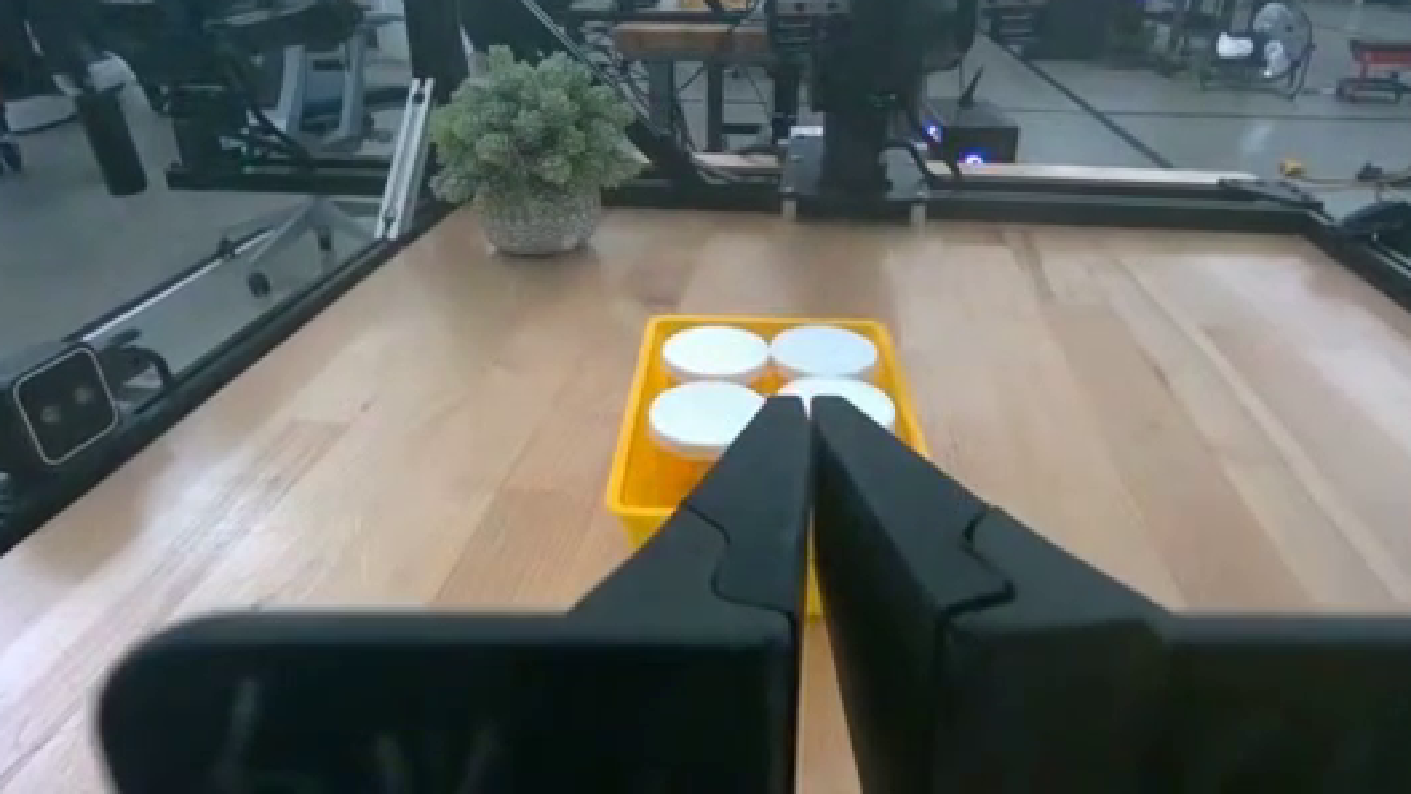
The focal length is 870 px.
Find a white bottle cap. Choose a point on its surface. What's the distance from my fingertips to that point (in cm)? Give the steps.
Where the fingertips would meet: at (805, 456), depth ≈ 10.9 cm
White bottle cap: at (816, 351), depth ≈ 36.2 cm
Ahead = object depth − fingertip depth = 36.2 − 10.9 = 25.3 cm
Right of the fingertips ≈ 2.9 cm
Down from the fingertips ≈ -0.1 cm
Distance = √(ahead² + right² + down²) = √(25.3² + 2.9² + (-0.1)²) = 25.5 cm
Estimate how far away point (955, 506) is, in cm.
7.6
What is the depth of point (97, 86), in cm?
62.8
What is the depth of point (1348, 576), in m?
0.332
